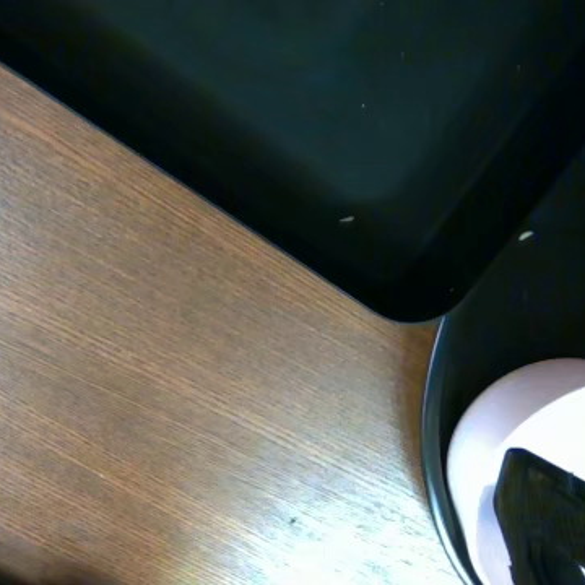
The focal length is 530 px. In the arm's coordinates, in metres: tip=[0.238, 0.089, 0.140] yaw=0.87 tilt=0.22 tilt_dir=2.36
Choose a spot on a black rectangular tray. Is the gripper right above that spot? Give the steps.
Black rectangular tray: at (376, 122)
Spot straight below the gripper: (238, 289)
Error right in the picture ≈ 0.057 m
Error up in the picture ≈ 0.075 m
Picture right, in the arm's axes = (cos(yaw), sin(yaw)) = (cos(0.87), sin(0.87)) = (0.645, 0.764)
Picture up, in the arm's axes = (-sin(yaw), cos(yaw)) = (-0.764, 0.645)
Move = error right × picture right + error up × picture up = 0.057 × (0.645, 0.764) + 0.075 × (-0.764, 0.645) = (-0.021, 0.092) m
New position = tip + move = (0.238, 0.089) + (-0.021, 0.092) = (0.217, 0.181) m
Length of the move = √((-0.021)² + 0.092²) = 0.094 m
Lined up (within 0.02 m)? 0.094 ≥ 0.02, so no
